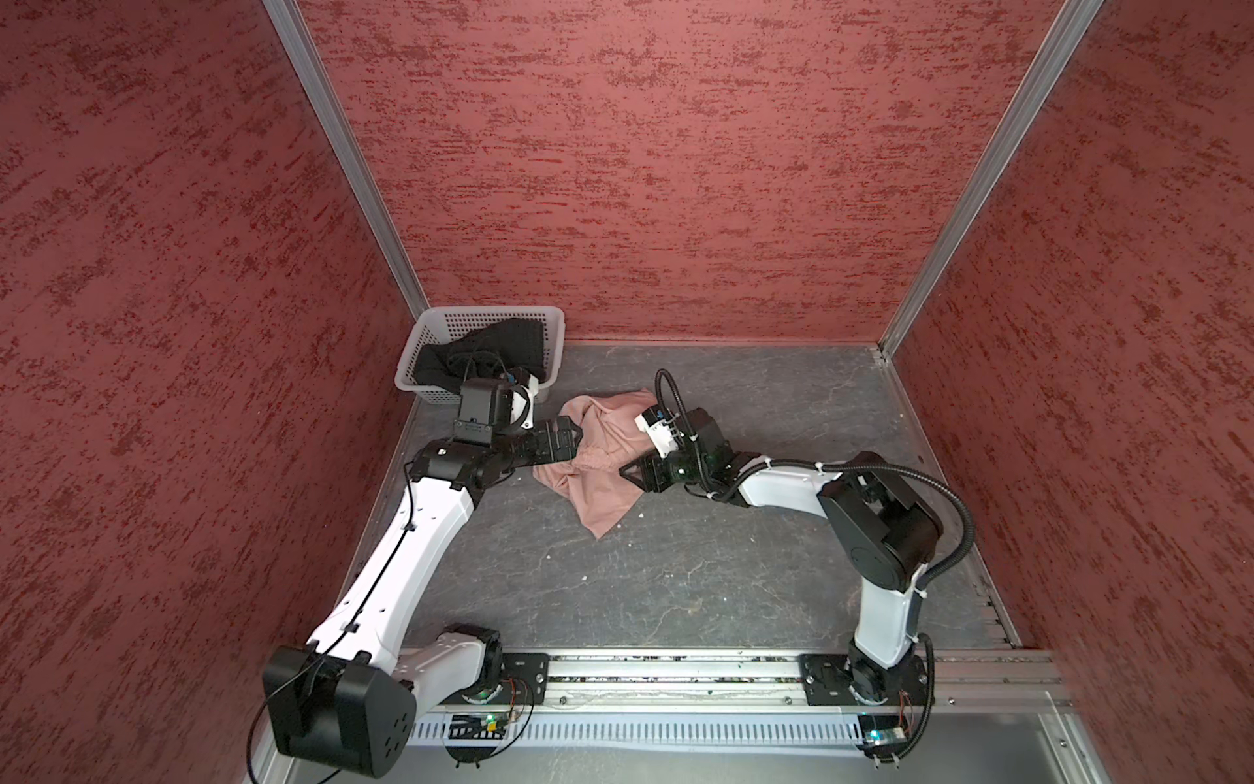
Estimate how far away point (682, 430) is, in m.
0.757
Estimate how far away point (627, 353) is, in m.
1.225
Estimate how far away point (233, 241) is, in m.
0.646
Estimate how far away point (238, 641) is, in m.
0.662
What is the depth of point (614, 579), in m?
0.860
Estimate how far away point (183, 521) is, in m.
0.579
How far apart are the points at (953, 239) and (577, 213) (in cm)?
80.3
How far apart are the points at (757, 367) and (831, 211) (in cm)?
39.3
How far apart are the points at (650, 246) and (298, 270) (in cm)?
64.8
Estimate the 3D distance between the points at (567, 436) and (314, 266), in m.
0.539
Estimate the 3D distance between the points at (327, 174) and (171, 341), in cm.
43.2
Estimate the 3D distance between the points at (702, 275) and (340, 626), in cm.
92.2
